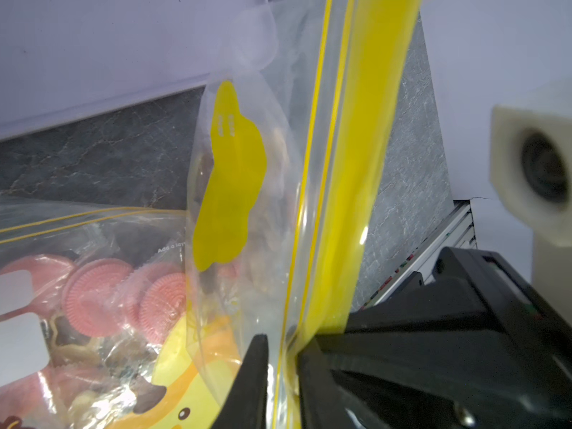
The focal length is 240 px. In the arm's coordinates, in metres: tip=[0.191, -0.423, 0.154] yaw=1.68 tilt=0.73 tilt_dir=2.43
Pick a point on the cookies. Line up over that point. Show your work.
Cookies: at (99, 293)
Where the gripper would land: (192, 275)
Offset right in the picture ≈ -0.064 m
Offset up in the picture ≈ 0.001 m
Picture right, in the arm's axes = (cos(yaw), sin(yaw)) = (cos(1.68), sin(1.68)) = (-0.109, 0.994)
Picture up, in the arm's axes = (-sin(yaw), cos(yaw)) = (-0.994, -0.109)
Move = offset right * picture right + offset up * picture up = -0.064 * (-0.109, 0.994) + 0.001 * (-0.994, -0.109) = (0.006, -0.064) m
New position = tip + move = (0.191, -0.423) + (0.006, -0.064) = (0.197, -0.487) m
Distance to move = sqrt(0.006^2 + (-0.064)^2) = 0.064 m
Lined up already (within 0.02 m)? 0.064 >= 0.02, so no
